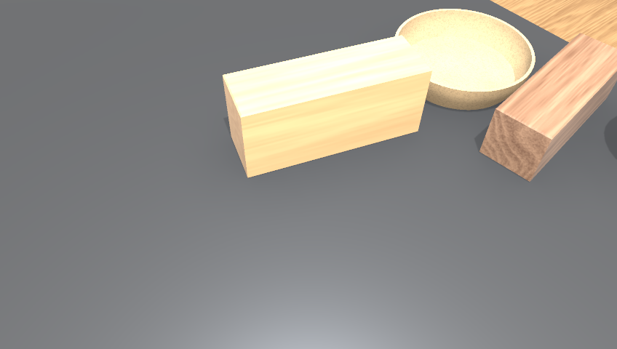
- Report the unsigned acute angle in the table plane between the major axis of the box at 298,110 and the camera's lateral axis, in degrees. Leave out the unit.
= 21
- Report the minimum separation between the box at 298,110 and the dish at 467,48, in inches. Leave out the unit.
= 0.3
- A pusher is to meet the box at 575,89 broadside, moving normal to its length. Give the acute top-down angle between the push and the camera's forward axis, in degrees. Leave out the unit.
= 46
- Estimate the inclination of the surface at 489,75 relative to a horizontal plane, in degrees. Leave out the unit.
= 0
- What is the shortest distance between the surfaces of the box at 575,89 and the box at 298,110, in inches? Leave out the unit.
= 1.5
